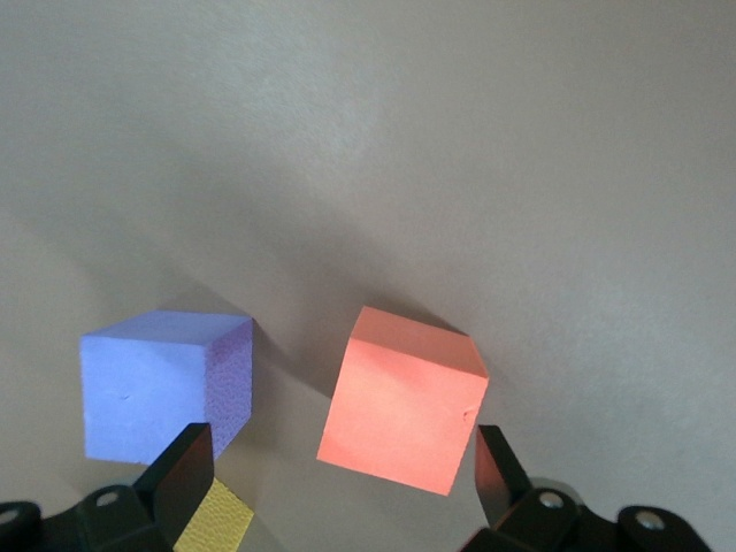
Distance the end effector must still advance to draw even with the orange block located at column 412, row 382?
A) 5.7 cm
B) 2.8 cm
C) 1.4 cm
B) 2.8 cm
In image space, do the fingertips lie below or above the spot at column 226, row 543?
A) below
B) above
B) above
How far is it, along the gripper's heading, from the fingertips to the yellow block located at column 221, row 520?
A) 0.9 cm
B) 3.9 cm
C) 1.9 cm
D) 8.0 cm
D) 8.0 cm
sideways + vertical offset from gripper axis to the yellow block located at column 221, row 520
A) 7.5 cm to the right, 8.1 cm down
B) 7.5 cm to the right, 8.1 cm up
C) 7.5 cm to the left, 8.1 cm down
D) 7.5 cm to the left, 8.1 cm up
C) 7.5 cm to the left, 8.1 cm down
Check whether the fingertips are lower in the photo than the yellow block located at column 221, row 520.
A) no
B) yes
A) no
